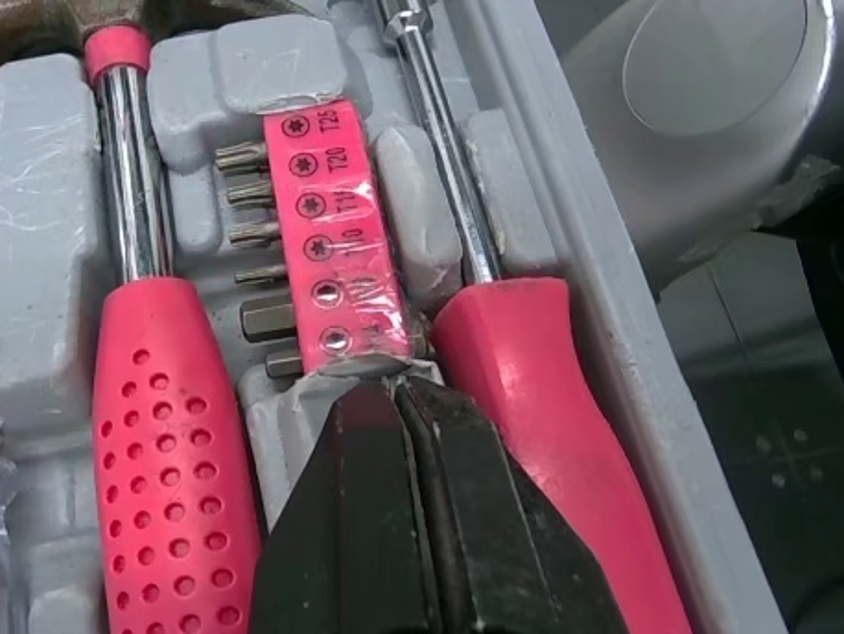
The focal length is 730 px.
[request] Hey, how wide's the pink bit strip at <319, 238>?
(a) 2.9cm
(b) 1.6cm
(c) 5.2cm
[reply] b
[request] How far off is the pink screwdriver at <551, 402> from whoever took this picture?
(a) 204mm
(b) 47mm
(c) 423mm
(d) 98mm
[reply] d
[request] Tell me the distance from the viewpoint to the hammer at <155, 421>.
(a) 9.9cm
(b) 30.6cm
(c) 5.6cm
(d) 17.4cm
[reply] a
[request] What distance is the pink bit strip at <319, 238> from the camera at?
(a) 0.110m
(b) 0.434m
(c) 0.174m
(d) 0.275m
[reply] a
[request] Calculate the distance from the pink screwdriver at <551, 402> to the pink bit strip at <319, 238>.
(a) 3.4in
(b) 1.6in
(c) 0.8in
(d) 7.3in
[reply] b
